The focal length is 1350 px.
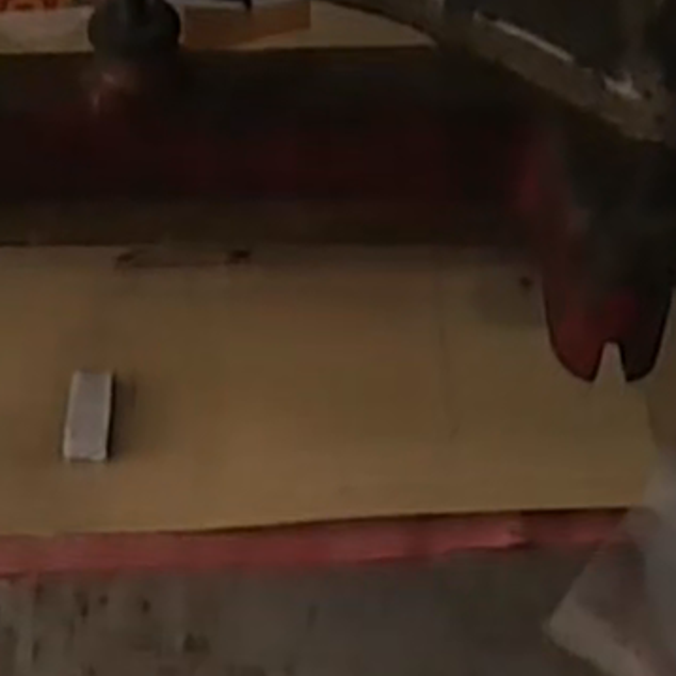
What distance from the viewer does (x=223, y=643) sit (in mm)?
345

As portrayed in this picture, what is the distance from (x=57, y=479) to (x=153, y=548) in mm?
35

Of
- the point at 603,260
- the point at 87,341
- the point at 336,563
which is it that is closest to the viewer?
the point at 603,260

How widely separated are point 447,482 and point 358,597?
4.3cm

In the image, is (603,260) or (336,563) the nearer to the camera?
(603,260)

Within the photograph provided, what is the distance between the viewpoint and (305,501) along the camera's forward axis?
0.37 metres

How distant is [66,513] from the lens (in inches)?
14.54

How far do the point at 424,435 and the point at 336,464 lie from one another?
0.03 meters

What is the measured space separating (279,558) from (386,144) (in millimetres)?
116

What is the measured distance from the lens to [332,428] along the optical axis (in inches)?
15.28

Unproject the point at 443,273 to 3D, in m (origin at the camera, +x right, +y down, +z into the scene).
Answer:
(0.033, -0.020, 0.426)

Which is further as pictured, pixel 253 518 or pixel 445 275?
pixel 445 275

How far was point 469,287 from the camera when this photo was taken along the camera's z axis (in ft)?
1.38

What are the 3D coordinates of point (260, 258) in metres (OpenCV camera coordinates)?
(-0.025, -0.025, 0.431)

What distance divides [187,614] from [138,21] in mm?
153

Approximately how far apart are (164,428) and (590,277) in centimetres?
13.3

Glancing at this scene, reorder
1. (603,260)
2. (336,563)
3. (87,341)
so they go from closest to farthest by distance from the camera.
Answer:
1. (603,260)
2. (336,563)
3. (87,341)

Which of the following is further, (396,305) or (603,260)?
(396,305)

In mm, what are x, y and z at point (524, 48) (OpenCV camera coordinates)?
(40, -63, 291)

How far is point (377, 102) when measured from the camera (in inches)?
14.12

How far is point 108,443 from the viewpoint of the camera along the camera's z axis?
1.239 ft

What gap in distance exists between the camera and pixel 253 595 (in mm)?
355

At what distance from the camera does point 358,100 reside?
0.36m
